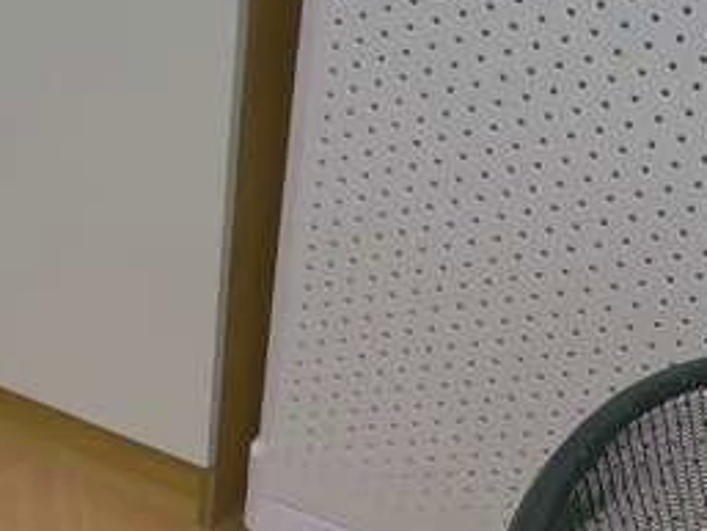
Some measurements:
I need to know: is the point at (389,326) nearer the camera than the point at (9,210) is?
Yep

From the camera, how far is the point at (565,111)? (Unit: cm)
About 69.6 cm.

Is the point at (136,276) set back farther from the camera than the point at (493,293)?
Yep

What's the camera depth reading for the point at (400,403)? (Unit: cm)
Looks like 82.0 cm.

For this image, determine the depth of the point at (281,39). (Unit: cm)
The depth is 83.6 cm.

